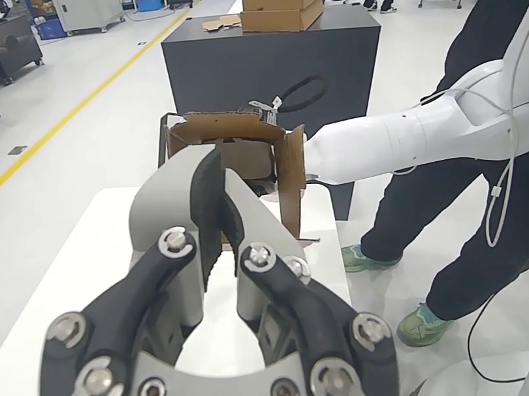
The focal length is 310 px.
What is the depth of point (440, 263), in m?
1.273
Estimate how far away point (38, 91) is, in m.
3.430
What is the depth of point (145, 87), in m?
3.080
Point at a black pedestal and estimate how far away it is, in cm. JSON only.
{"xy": [216, 71], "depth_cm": 111.6}
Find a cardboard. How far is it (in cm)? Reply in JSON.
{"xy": [254, 21], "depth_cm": 103.8}
